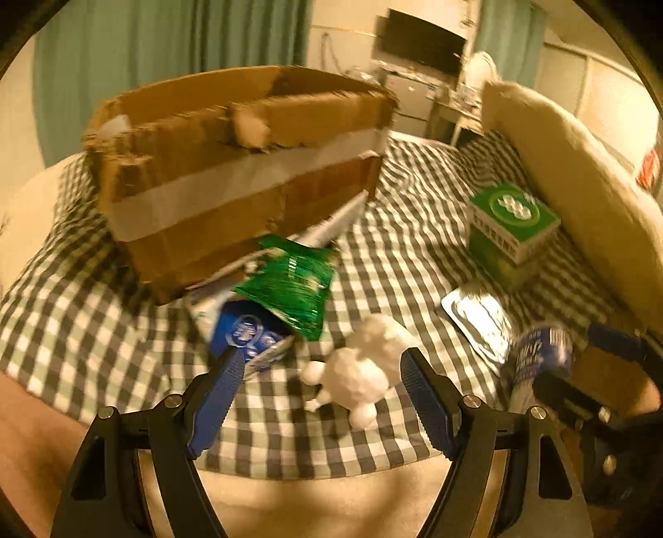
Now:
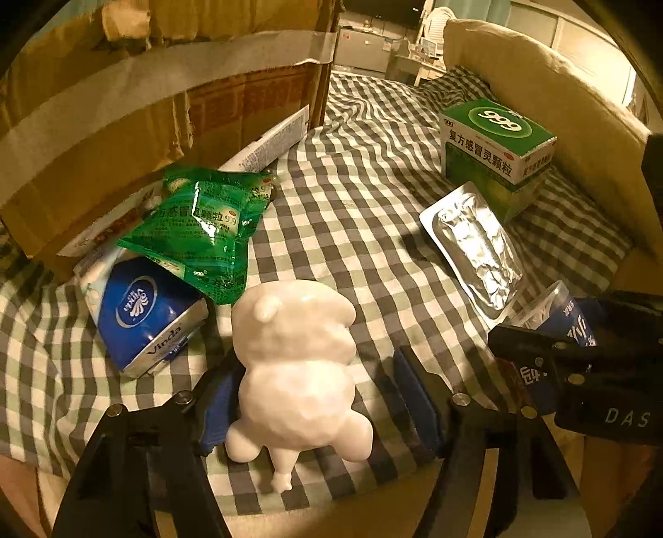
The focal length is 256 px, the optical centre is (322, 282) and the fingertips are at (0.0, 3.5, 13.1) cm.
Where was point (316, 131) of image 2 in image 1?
[369, 207]
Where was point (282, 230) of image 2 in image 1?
[343, 292]
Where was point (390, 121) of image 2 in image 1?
[428, 195]
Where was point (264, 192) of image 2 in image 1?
[333, 263]
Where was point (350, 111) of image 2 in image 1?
[397, 186]
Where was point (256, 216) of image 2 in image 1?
[328, 282]
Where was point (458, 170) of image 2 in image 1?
[477, 246]
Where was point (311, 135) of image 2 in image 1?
[365, 210]
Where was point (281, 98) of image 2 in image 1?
[346, 182]
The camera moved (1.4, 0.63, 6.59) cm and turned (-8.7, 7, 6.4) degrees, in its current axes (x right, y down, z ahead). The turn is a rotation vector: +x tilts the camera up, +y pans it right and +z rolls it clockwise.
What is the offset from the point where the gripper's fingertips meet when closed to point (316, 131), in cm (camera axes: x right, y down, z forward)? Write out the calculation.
In image 1: (369, 207)
Lens distortion: too large to triangulate
Depth ≈ 20.6 cm
Right of the camera ≈ -0.5 cm
Down from the camera ≈ -13.9 cm
Offset = (right, down, depth) − fingertips = (-0.5, -13.9, 20.6) − (0.0, 3.5, 13.1) = (-0.5, -17.4, 7.5) cm
Between the fingers? no
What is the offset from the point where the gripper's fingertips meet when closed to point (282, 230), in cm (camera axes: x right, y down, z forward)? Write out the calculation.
In image 1: (343, 292)
Lens distortion: small
With the camera's turn undone = (343, 292) rotated by (8.7, -7, -6.4) degrees = (311, 252)
Disparity in x = 311 − 282 = 29 px
Pixels from centre = 311 − 322 = -11 px
Depth = (focal length × move right − pixels from centre × move ahead) ÷ disparity = (256 × 1.4 − (-11) × 6.59) ÷ 29 = (358.4 − (-72.49)) ÷ 29 = 430.89 ÷ 29 = 14.9 cm
Right of the camera = (x − centre x) × depth ÷ focal length = (282 − 322) × 14.9 ÷ 256 = -2.3 cm
Down from the camera = (y − centre y) × depth ÷ focal length = (230 − 282) × 14.9 ÷ 256 = -3.0 cm
Offset = (right, down, depth) − fingertips = (-2.3, -3.0, 14.9) − (0.0, 3.5, 13.1) = (-2.3, -6.5, 1.8) cm
Between the fingers? no
